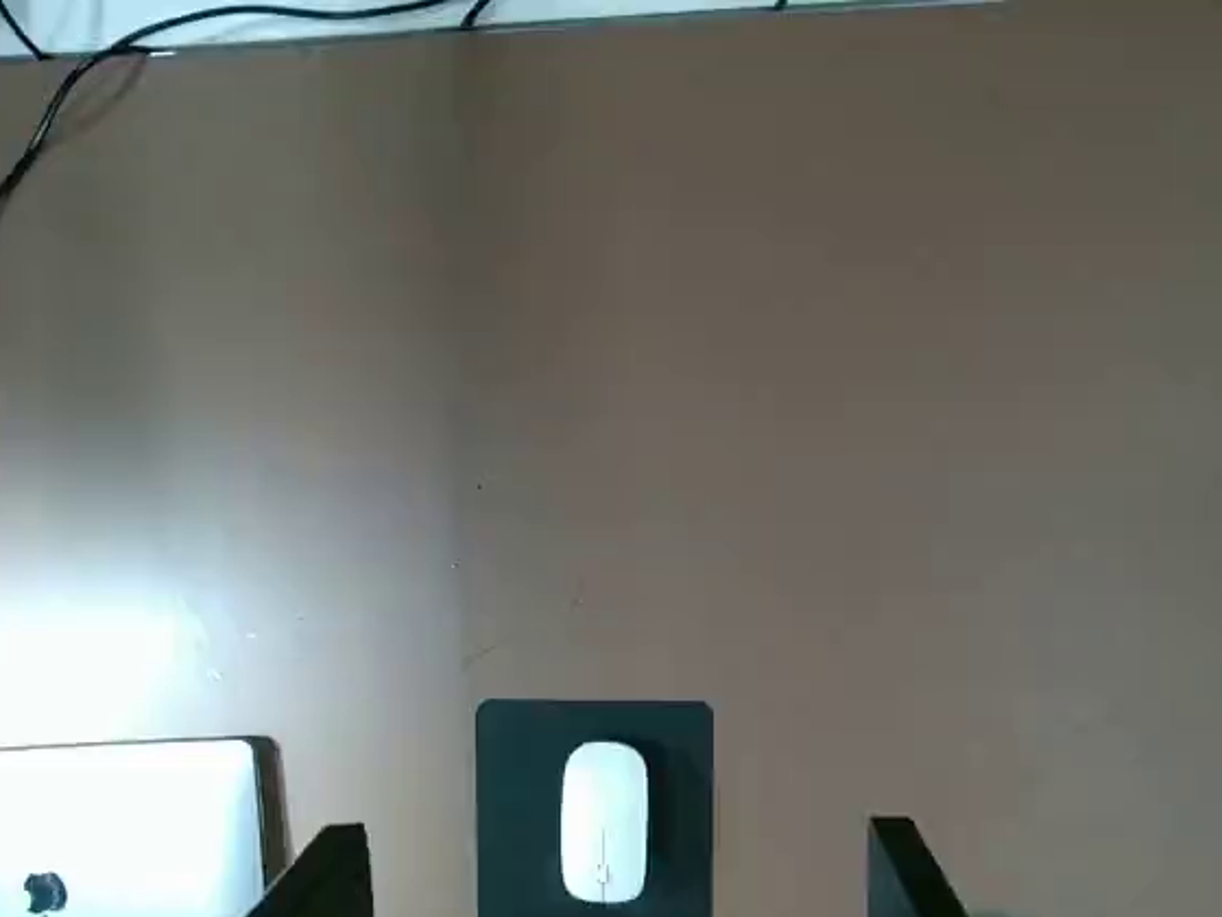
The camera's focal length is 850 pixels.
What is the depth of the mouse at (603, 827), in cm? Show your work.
True size ≈ 11.1 cm
Edges: (603, 741), (603, 902)
Size in pixels = 902 - 741 = 161 px
Distance = focal length · true size / size in pixels = 850 · 11.1 / 161 = 58.6 cm
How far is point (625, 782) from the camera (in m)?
0.562
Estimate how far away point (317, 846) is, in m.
0.129
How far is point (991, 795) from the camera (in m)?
0.579
